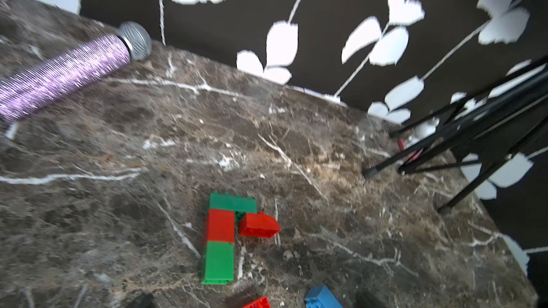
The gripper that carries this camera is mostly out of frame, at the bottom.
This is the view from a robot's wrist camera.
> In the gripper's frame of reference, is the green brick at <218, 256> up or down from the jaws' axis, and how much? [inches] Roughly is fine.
down: 4
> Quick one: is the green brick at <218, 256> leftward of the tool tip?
yes
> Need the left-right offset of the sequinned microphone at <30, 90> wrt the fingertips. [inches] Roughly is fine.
left: 10
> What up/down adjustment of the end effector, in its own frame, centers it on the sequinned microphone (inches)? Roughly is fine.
up: 2
